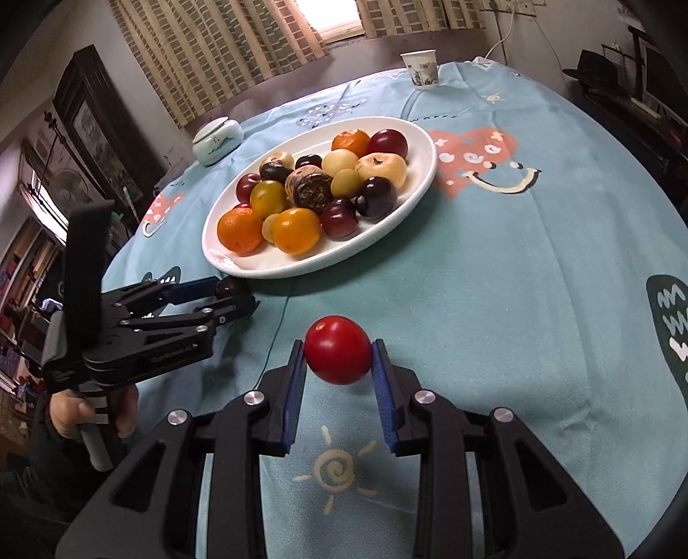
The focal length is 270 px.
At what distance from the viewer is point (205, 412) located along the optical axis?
16.3 cm

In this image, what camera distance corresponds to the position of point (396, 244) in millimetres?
197

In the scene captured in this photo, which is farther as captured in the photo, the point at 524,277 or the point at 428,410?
the point at 524,277

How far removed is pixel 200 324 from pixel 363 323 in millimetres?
106

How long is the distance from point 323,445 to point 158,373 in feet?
0.336

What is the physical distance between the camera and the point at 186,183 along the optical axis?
1.754 ft

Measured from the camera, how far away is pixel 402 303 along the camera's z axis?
0.547 ft

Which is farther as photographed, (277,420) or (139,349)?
(139,349)

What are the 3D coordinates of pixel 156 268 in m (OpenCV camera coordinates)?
(-0.285, -0.019, 0.336)

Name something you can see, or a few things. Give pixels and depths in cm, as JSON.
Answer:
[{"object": "red tomato", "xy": [338, 349], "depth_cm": 10.4}]

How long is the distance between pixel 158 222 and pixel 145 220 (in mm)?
48

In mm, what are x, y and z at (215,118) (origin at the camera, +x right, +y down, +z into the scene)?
(-679, -883, 1119)

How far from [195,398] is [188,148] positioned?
1648 mm

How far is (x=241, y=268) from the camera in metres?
0.225

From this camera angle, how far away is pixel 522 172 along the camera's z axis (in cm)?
19.2

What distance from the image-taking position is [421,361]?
140 millimetres

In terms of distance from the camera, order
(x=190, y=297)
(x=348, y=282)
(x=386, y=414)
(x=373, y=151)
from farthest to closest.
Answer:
1. (x=373, y=151)
2. (x=190, y=297)
3. (x=348, y=282)
4. (x=386, y=414)

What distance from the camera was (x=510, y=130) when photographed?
0.231 meters
